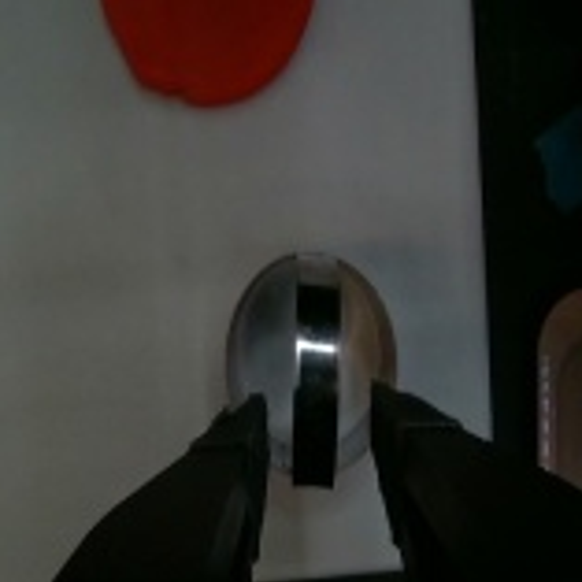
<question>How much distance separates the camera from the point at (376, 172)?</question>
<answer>8.9 in</answer>
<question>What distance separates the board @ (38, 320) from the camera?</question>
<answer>8.9 in</answer>
